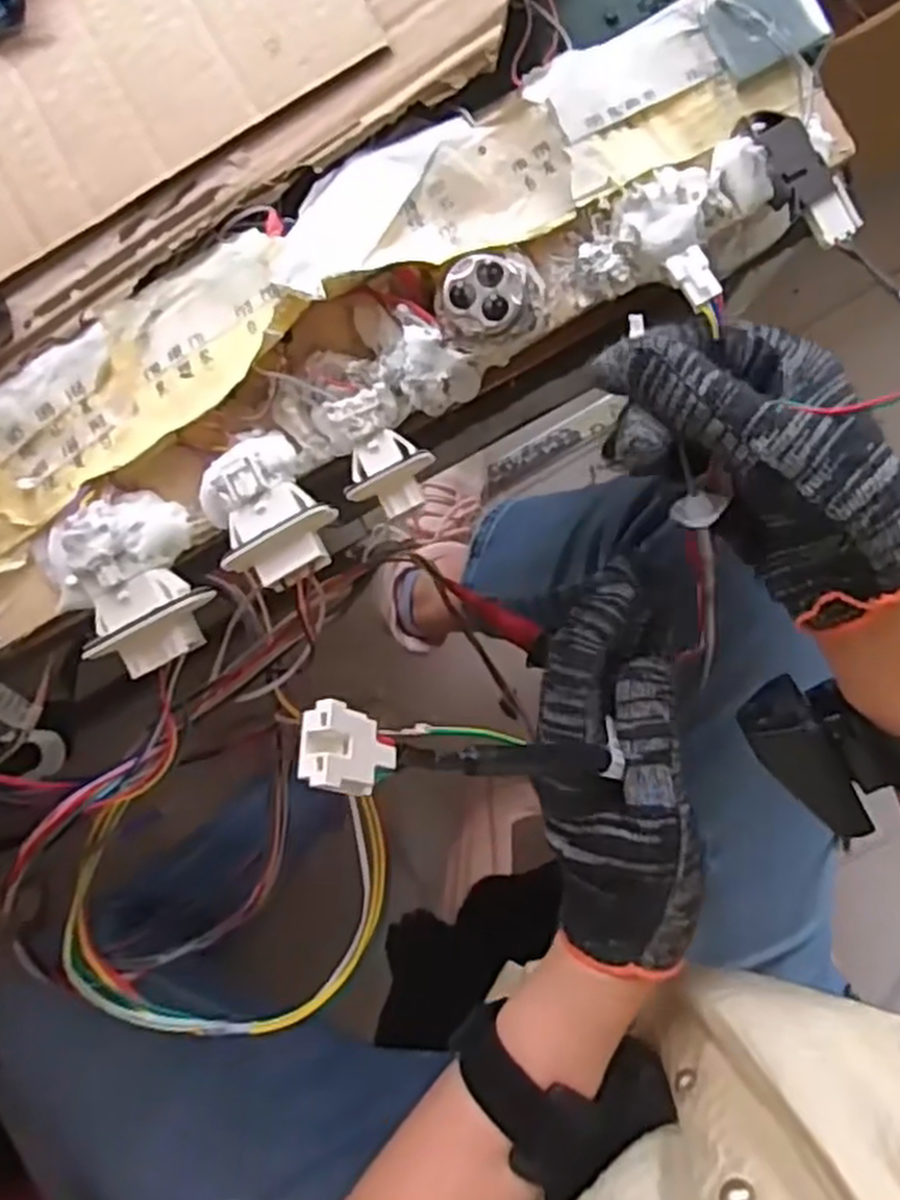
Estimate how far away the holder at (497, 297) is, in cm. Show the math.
Opposite edges: (436, 297), (545, 297)
Real size ~ 3.8 cm
Apparent size = 545 - 436 = 109 px
Focal length ~ 830 px
Distance = focal length * real size / apparent size = 830 * 3.8 / 109 = 28.9 cm
